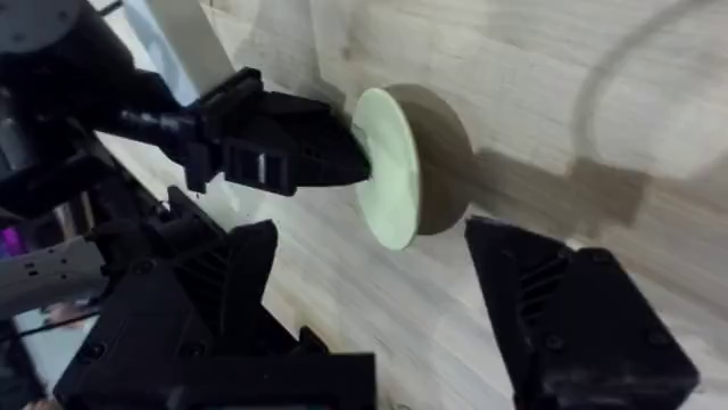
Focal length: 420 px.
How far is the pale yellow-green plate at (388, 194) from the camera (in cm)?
28.8
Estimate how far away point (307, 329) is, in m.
0.49
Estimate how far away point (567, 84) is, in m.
0.22
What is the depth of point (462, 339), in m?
0.33
